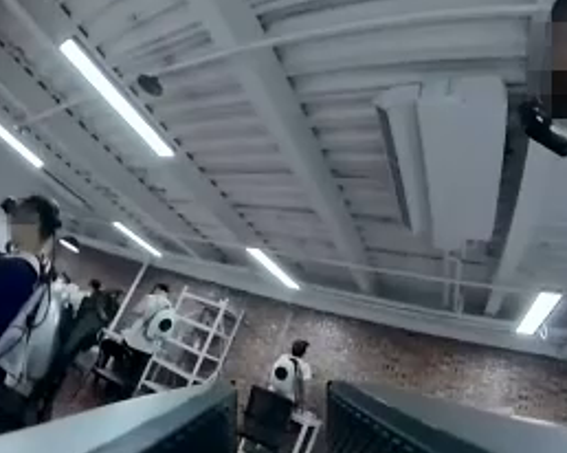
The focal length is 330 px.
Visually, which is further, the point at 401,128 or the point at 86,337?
the point at 401,128

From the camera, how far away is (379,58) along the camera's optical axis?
2019 mm

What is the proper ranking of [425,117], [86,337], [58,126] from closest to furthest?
[86,337], [425,117], [58,126]

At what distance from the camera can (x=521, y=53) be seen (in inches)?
62.44

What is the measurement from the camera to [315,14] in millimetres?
1901

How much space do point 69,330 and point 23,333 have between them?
235 mm

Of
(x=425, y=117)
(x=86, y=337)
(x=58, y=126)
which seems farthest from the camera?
(x=58, y=126)

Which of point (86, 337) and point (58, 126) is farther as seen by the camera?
point (58, 126)

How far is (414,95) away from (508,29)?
681mm

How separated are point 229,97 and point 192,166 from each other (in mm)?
1417

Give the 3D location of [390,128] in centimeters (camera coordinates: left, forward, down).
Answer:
(-68.0, 202.1, -62.6)

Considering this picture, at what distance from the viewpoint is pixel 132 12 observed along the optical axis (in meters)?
2.29

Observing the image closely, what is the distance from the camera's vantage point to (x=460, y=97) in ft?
5.55

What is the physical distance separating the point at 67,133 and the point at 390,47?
430.3 centimetres

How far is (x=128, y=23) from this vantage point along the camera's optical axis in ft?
7.92

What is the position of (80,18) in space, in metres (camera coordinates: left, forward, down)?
(1.884, 2.499, -1.932)

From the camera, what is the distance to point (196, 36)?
234.7cm

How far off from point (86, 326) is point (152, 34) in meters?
2.34

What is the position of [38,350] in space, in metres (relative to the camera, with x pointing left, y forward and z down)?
(1.053, 1.191, 0.537)

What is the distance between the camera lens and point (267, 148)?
330.2 centimetres

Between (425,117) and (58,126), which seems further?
(58,126)

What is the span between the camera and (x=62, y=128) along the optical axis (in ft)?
13.20

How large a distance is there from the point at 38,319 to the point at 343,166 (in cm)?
268.5
